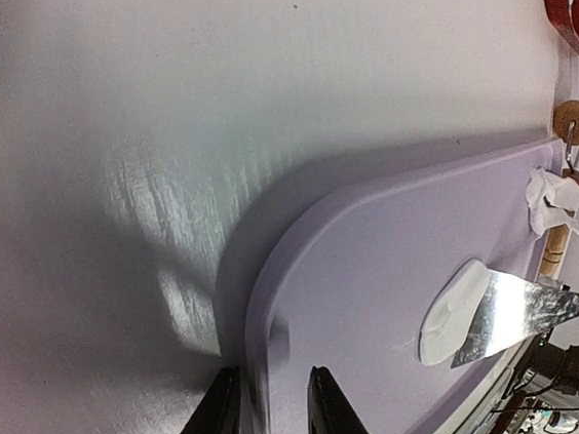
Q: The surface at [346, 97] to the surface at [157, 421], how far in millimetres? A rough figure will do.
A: 108mm or so.
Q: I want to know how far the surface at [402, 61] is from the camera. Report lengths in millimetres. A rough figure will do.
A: Maybe 101mm.
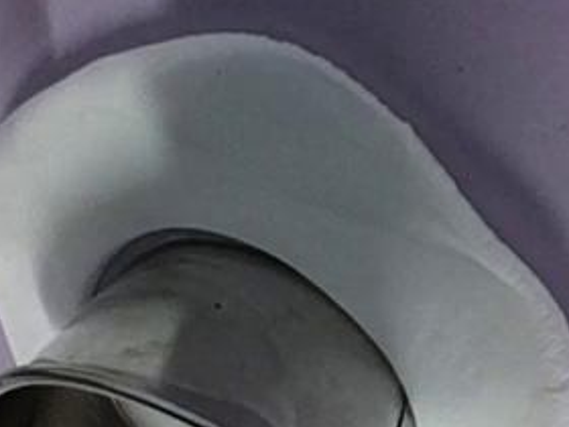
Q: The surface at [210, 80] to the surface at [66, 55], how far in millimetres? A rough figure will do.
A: 28mm or so.
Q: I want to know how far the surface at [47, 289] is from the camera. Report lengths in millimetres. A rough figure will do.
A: Maybe 126mm.
